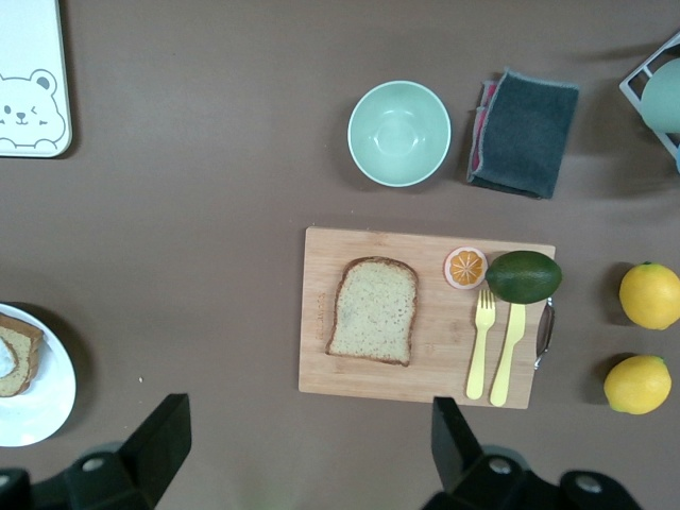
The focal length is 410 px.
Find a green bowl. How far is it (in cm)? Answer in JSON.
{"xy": [398, 134], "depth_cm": 51.7}
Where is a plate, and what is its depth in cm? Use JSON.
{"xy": [49, 398], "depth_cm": 60.0}
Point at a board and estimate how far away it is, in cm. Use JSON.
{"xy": [320, 361], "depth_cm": 57.9}
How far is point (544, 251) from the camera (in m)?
0.536
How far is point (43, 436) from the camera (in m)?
0.601
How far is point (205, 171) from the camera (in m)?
0.549
